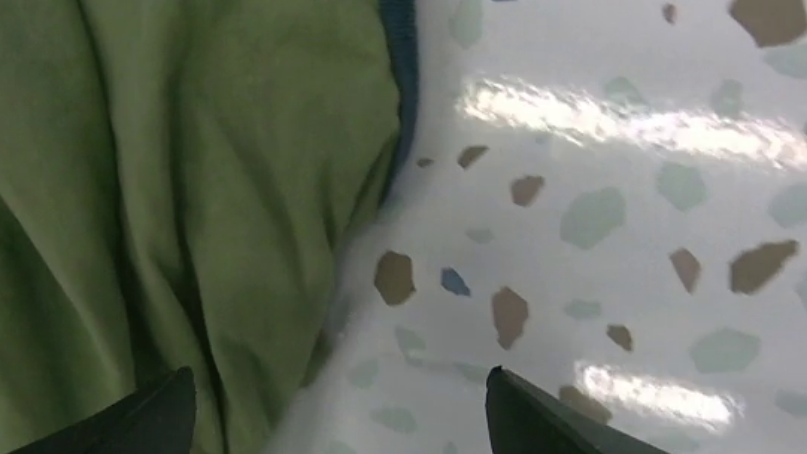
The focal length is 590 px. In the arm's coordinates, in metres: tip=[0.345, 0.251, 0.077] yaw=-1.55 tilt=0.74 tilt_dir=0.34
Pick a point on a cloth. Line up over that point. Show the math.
Cloth: at (126, 148)
Where the gripper would land: (389, 333)
Error right in the image ~ -0.065 m
Error up in the image ~ 0.060 m
Image right, in the arm's axes = (cos(yaw), sin(yaw)) = (cos(-1.55), sin(-1.55)) = (0.021, -1.000)
Image up, in the arm's axes = (-sin(yaw), cos(yaw)) = (1.000, 0.021)
Move = error right * image right + error up * image up = -0.065 * (0.021, -1.000) + 0.060 * (1.000, 0.021) = (0.059, 0.066) m
Target = tip + move = (0.345, 0.251) + (0.059, 0.066) = (0.404, 0.317) m
Length of the move = sqrt(0.059**2 + 0.066**2) = 0.089 m
Lined up already (within 0.02 m)? 0.089 >= 0.02, so no
